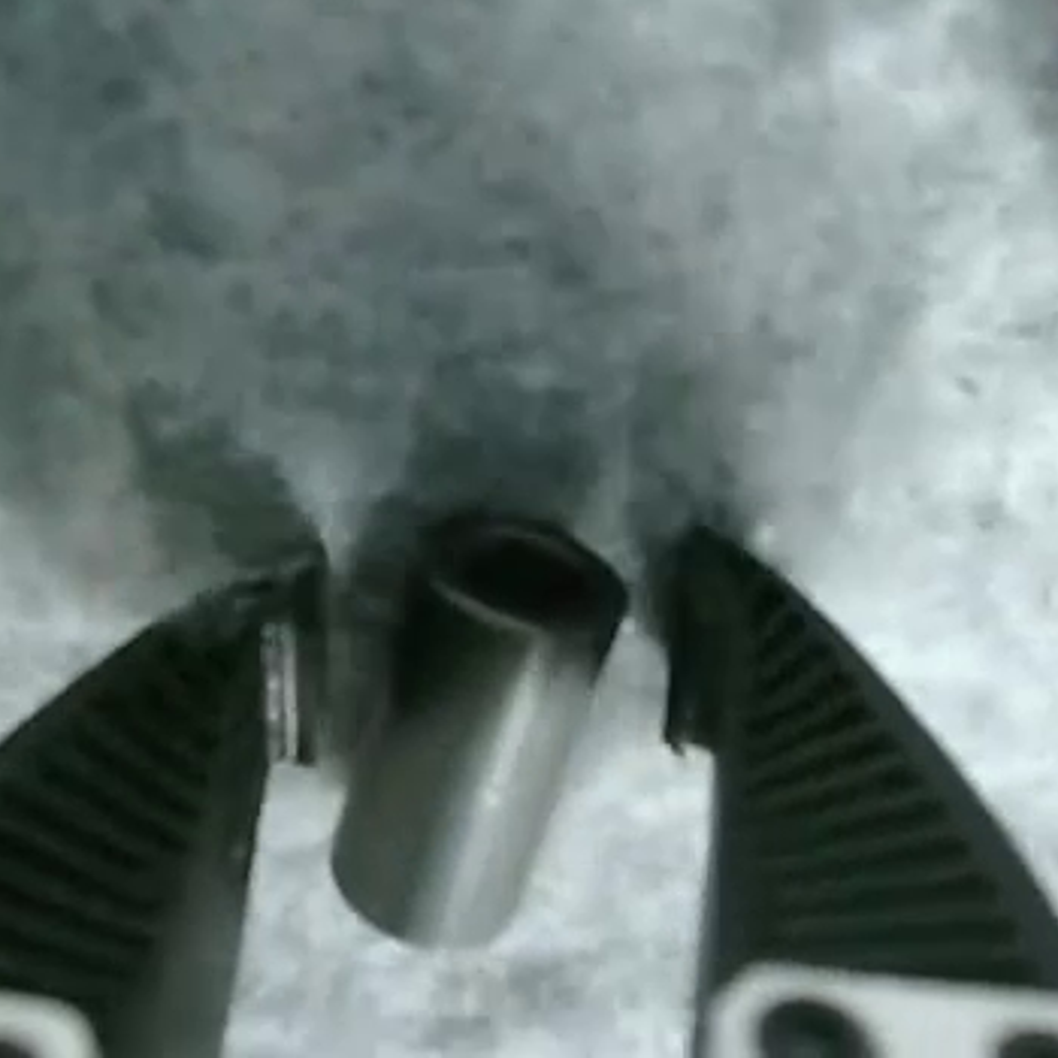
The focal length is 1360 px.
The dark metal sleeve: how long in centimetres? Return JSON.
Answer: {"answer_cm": 3.6}
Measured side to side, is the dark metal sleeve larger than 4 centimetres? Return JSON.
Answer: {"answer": false}
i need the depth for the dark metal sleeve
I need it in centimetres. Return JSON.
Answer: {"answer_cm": 10.3}
